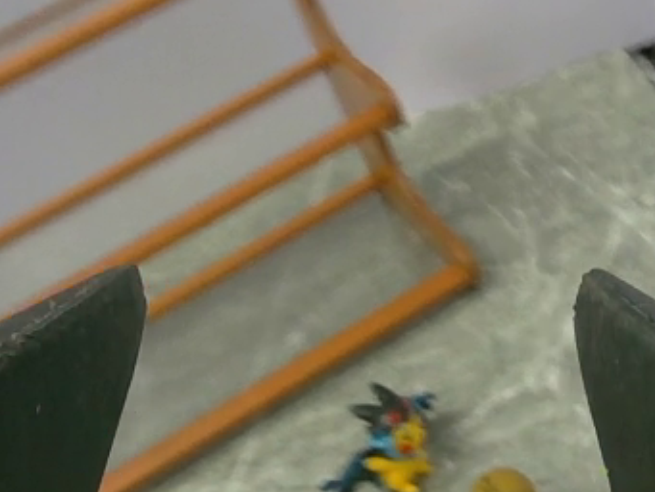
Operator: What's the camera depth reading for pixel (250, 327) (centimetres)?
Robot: around 65.7 centimeters
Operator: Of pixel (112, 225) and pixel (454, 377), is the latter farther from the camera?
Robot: no
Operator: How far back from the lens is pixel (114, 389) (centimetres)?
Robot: around 14.1 centimeters
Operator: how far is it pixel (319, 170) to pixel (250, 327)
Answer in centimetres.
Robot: around 21.0 centimeters
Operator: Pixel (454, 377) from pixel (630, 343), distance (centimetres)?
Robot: around 43.6 centimeters
